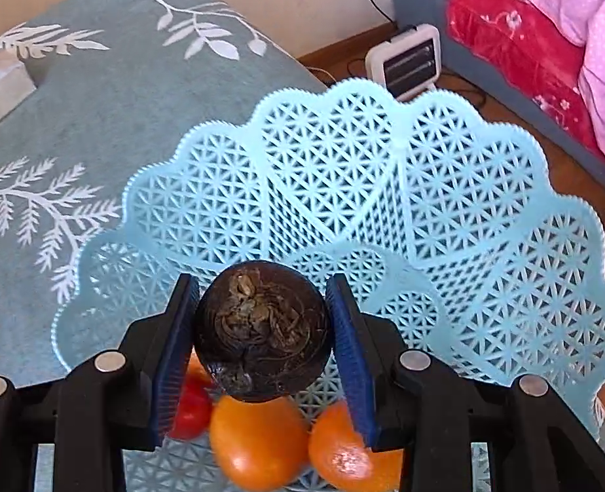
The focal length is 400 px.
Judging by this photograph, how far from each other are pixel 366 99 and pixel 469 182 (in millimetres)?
62

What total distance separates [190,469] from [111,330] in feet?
0.232

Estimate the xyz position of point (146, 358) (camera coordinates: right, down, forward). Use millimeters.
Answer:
(-33, 26, 81)

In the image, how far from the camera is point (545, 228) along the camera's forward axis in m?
0.137

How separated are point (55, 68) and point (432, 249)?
444mm

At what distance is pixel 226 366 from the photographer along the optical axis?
106mm

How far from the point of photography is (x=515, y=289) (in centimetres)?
14.9

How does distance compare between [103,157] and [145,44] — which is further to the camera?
[145,44]

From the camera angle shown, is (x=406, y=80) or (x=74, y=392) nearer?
(x=74, y=392)

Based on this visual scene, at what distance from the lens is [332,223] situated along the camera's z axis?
0.673 feet

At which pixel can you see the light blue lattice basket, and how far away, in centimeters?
(395, 200), 19.2 centimeters

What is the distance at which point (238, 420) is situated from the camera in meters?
0.137

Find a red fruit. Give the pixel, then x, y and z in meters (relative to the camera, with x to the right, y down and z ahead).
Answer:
(191, 407), at (-0.041, 0.064, 0.143)

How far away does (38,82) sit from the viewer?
362mm

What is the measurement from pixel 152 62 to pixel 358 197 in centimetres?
25.9

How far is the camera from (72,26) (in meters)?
0.424

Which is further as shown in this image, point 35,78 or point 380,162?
point 35,78

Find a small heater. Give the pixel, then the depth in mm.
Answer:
(402,60), 1187 mm

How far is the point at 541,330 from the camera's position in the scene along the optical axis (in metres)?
0.132

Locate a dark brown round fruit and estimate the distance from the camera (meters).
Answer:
(262,331), 0.104 meters

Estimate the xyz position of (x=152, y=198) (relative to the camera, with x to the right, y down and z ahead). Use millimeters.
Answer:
(-73, -23, 188)
